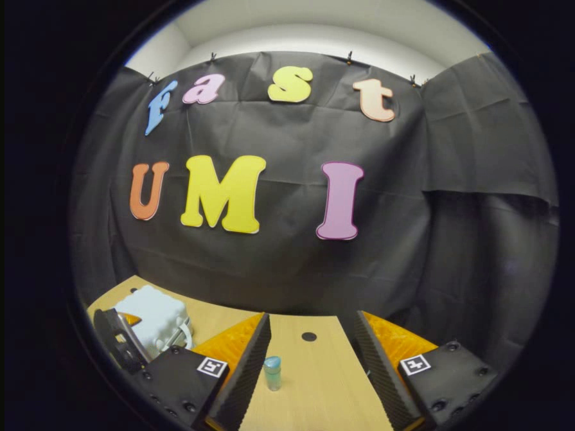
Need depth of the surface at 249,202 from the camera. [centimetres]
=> Approximately 71.6 cm.
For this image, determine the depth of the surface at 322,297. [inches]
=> The surface at 322,297 sits about 28.9 in away.
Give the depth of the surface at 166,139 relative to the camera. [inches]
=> Somewhere near 30.0 in.
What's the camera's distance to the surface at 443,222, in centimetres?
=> Close to 68.0 cm.
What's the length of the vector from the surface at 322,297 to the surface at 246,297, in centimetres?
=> I get 30.8 cm.
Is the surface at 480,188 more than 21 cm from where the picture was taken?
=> yep
